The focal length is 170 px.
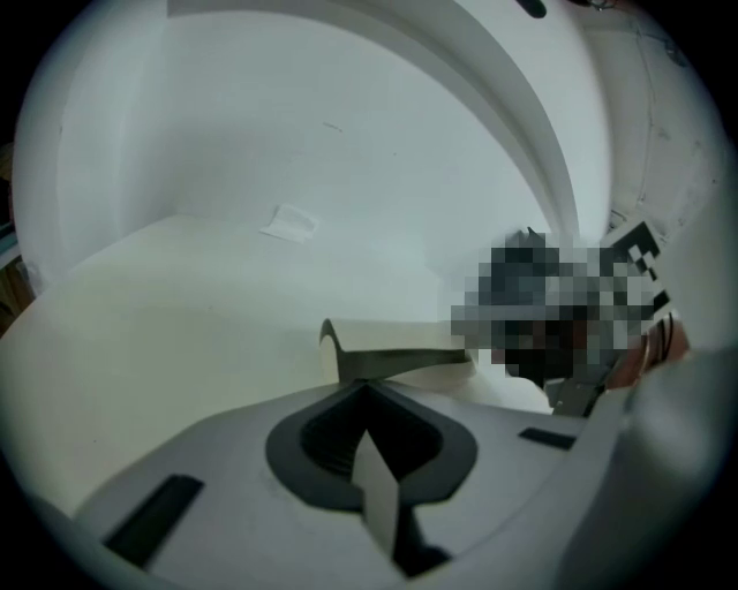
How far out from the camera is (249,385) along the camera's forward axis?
10.7cm

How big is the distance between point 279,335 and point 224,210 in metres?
0.410

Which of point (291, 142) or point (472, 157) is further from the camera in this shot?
point (472, 157)

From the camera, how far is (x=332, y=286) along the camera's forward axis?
0.271m

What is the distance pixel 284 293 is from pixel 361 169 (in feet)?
1.259

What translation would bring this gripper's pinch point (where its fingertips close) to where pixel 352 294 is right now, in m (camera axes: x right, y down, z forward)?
(-0.035, -0.054, 0.164)

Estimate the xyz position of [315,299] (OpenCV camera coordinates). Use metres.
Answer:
(-0.073, 0.006, 0.228)

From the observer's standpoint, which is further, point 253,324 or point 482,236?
point 482,236

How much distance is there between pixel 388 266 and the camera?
0.447 metres

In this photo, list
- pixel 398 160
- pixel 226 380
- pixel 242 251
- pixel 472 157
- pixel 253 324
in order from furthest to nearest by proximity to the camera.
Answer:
pixel 472 157
pixel 398 160
pixel 242 251
pixel 253 324
pixel 226 380

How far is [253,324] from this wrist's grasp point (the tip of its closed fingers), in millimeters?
134

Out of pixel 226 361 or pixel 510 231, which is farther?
pixel 510 231

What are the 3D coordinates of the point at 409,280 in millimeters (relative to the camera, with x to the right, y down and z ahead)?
(101, -35, 427)

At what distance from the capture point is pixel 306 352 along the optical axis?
15.4 centimetres

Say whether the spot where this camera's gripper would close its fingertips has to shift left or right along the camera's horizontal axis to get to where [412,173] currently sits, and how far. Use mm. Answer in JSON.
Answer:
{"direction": "right", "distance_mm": 116}

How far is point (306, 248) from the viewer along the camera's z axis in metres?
0.359

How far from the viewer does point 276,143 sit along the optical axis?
0.298m

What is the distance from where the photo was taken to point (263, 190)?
1.140 ft

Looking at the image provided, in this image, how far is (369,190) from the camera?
17.09 inches

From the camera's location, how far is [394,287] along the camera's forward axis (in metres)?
0.354

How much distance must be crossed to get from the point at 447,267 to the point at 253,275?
69.9 centimetres

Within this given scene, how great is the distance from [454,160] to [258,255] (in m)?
0.623

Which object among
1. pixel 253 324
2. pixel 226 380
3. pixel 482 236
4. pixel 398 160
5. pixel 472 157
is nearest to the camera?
pixel 226 380

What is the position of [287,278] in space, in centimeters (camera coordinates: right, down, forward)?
(-12.2, -2.4, 24.4)

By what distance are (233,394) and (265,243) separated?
0.992 feet

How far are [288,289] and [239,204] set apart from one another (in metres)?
0.326
